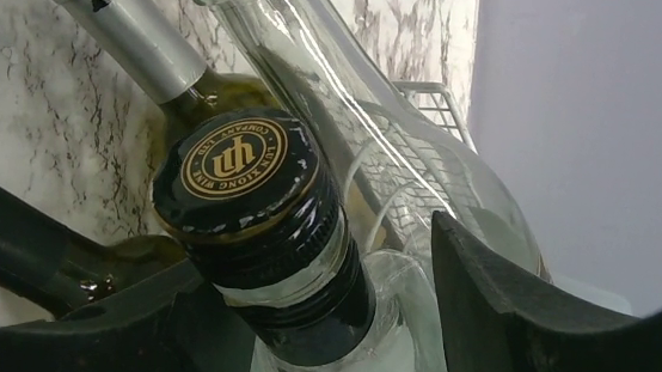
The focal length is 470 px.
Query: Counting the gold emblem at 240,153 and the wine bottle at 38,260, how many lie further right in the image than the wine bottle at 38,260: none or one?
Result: one
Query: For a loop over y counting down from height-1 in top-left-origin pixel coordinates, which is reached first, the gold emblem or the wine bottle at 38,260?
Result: the wine bottle
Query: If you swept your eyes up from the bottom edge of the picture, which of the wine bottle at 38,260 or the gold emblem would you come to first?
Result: the wine bottle
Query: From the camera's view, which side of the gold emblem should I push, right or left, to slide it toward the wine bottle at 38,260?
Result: right
